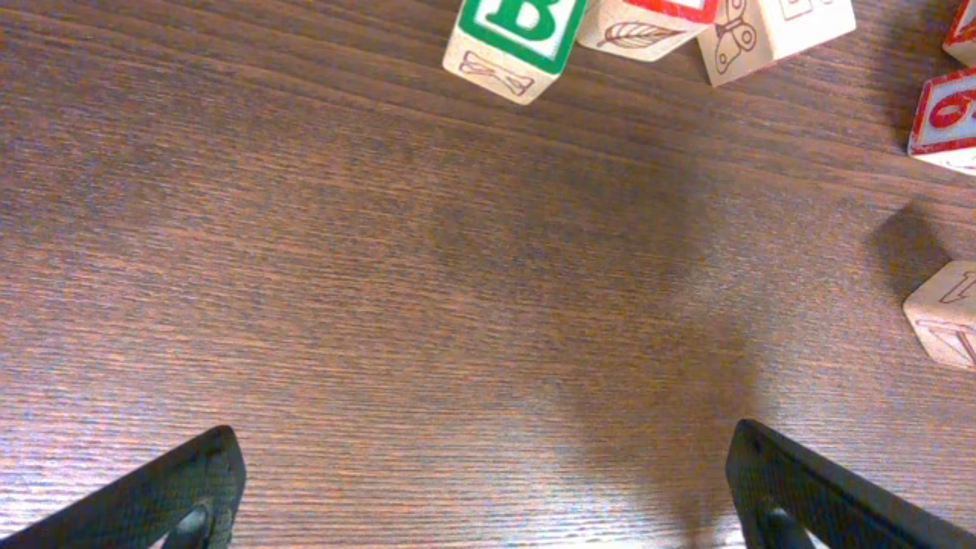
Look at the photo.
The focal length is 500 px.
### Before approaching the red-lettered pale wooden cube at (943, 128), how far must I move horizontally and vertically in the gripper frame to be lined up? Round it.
Right by 16 cm, up by 4 cm

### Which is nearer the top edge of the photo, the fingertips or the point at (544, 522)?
The fingertips

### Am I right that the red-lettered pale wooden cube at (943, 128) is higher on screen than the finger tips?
Yes

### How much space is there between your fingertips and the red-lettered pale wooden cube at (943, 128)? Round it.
About 20 cm

